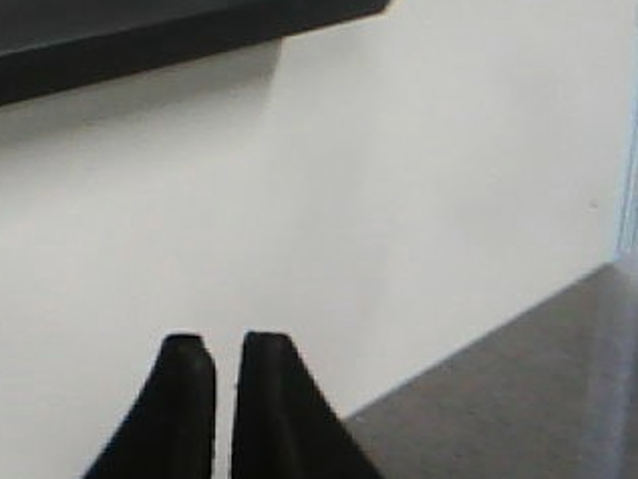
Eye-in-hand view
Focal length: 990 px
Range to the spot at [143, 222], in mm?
500 mm

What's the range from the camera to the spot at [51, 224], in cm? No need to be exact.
46 cm

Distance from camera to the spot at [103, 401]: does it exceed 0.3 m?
yep

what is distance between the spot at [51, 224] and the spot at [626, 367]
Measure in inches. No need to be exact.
19 in

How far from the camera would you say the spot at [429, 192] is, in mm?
675 mm

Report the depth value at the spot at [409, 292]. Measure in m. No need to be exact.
0.70 m

